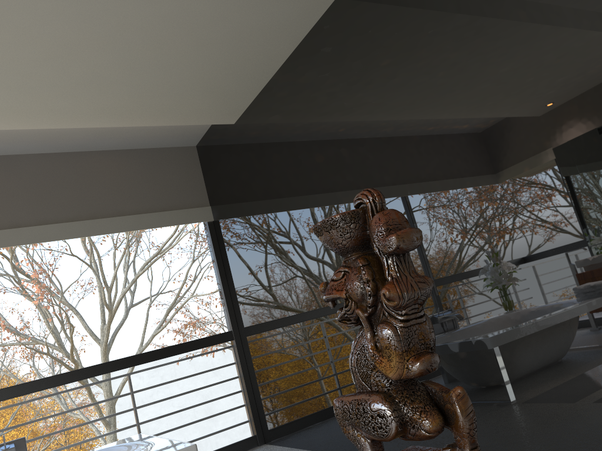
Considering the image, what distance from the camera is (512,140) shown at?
88.9 inches

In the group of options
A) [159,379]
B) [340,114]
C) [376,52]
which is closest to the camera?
[376,52]

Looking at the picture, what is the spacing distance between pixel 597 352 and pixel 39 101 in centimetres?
344

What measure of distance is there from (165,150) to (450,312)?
3512 mm

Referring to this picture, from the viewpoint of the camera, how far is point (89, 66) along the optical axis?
3.18 m

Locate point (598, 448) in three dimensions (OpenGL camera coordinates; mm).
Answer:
(1197, -920, -2095)

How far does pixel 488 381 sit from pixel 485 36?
1613 mm

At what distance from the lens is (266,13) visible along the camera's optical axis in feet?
10.3

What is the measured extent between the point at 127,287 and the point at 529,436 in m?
16.6

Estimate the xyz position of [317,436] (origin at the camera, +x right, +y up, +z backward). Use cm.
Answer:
(12, -166, -400)

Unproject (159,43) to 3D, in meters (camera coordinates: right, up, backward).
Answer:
(-0.85, 1.07, -3.14)

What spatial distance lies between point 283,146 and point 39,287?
1110 cm

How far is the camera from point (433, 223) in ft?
8.89

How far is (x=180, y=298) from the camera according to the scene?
59.5 ft

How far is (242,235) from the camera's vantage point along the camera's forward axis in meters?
4.70

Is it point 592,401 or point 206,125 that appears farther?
point 206,125

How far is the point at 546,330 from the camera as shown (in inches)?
87.8

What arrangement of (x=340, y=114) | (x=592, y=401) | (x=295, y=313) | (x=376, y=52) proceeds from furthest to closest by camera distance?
1. (x=295, y=313)
2. (x=340, y=114)
3. (x=376, y=52)
4. (x=592, y=401)

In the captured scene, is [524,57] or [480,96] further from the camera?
[480,96]

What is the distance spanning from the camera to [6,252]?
20.1 ft

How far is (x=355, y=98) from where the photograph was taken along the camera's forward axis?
3.12 m

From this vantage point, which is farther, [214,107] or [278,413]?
[278,413]

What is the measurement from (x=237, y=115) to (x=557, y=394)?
320 cm
